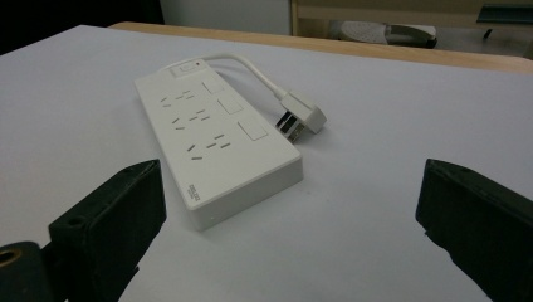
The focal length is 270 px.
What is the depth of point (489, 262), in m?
0.07
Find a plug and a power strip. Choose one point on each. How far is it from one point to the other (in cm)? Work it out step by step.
Plug: pixel (304, 116), depth ~ 22.0 cm
Power strip: pixel (234, 160), depth ~ 19.6 cm
Difference in the image plane ~ 6.4 cm
Depth difference = 22.0 - 19.6 = 2.4 cm
Total distance = sqrt(difference in the image plane**2 + depth difference**2) = sqrt(6.4**2 + 2.4**2) = 6.8 cm
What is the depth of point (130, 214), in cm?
7.3
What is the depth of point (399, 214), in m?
0.18
